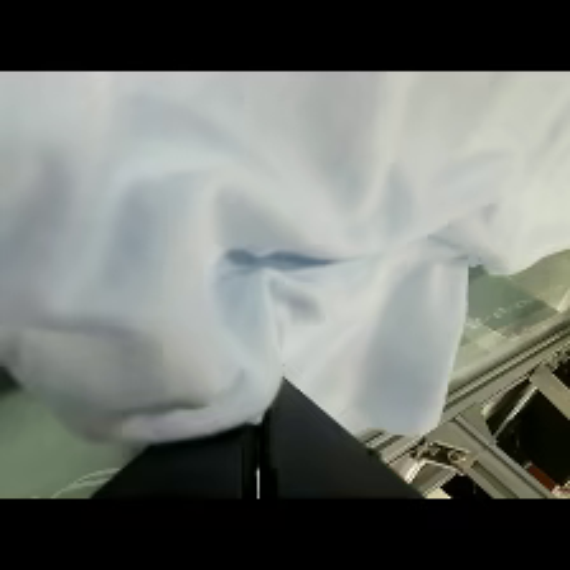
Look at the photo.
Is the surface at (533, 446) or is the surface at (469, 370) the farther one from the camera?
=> the surface at (533, 446)
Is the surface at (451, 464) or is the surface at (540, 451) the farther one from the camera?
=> the surface at (540, 451)
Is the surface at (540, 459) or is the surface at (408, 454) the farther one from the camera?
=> the surface at (540, 459)
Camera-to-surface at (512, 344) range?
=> 44.2 centimeters
